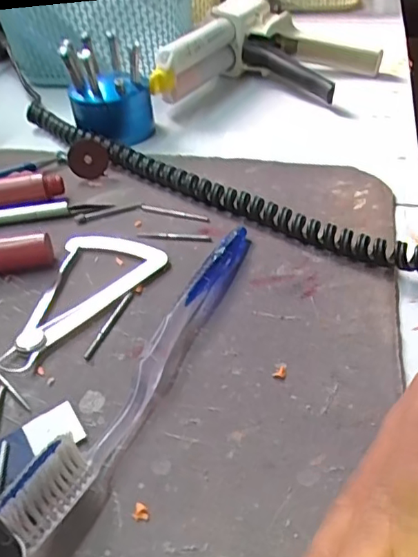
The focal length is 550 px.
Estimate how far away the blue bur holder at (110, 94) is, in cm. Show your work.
Edges: (106, 31), (132, 145)
Actual size ≈ 8.7 cm
Apparent size = √((132 - 106)² + (145 - 31)²) = 117 px
Distance = focal length · actual size / apparent size = 550 · 8.7 / 117 = 40.9 cm
